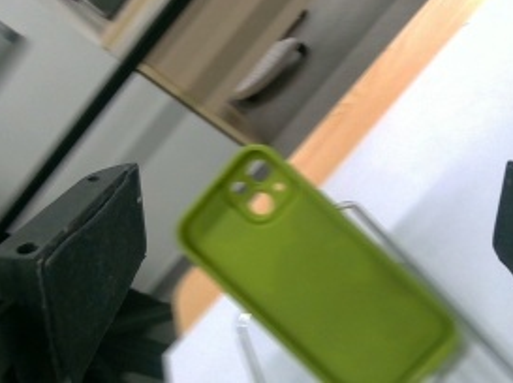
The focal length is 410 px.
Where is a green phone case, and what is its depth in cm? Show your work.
Location: (292, 260)
Endpoints: (273, 332), (361, 235)
Size in the image = sqrt((361 - 273)^2 + (332 - 235)^2) = 131 px
Physical size ≈ 7.3 cm
Distance from the camera = focal length * physical size / size in the image = 410 * 7.3 / 131 = 22.8 cm
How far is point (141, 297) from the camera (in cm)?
127.7
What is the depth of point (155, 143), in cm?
136.5
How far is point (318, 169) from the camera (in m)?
0.397
